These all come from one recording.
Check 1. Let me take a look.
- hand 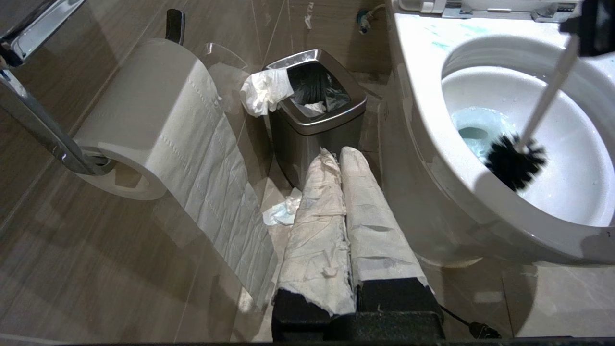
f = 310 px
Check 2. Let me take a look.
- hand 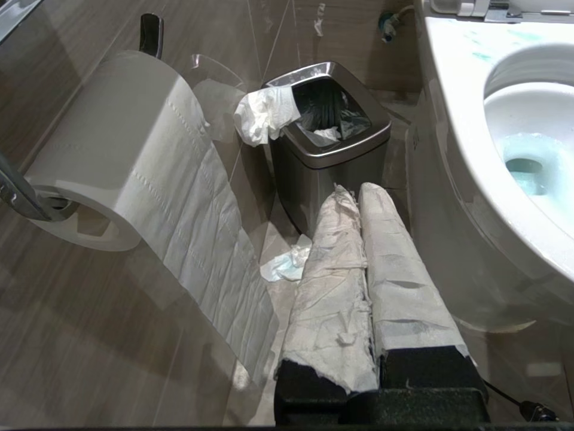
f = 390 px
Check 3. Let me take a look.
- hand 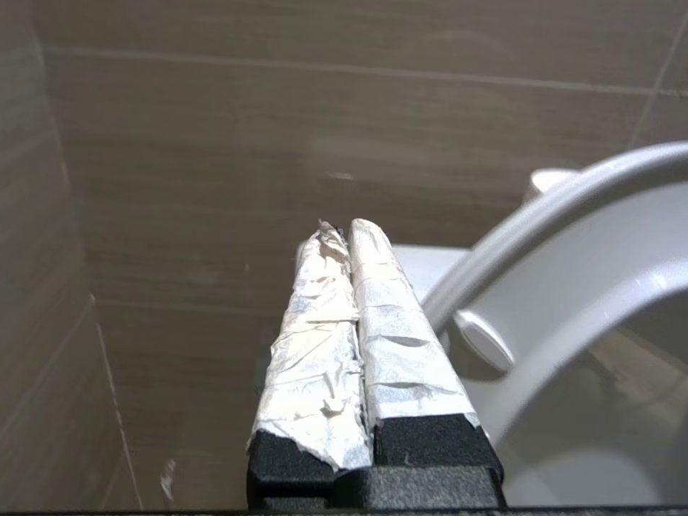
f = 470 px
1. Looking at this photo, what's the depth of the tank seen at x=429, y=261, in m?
0.465 metres.
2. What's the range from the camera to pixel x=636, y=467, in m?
0.369 metres.
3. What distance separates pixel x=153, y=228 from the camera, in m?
0.549 metres.
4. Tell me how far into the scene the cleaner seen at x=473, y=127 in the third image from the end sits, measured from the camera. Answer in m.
0.675 metres.
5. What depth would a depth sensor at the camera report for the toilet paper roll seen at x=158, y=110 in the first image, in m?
0.218 metres.
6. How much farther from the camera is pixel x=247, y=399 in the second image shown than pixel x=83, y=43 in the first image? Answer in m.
0.455 metres.
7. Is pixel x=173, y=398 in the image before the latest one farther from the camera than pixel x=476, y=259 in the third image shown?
Yep.
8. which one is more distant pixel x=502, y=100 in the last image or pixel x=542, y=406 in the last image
Pixel x=502, y=100 in the last image.
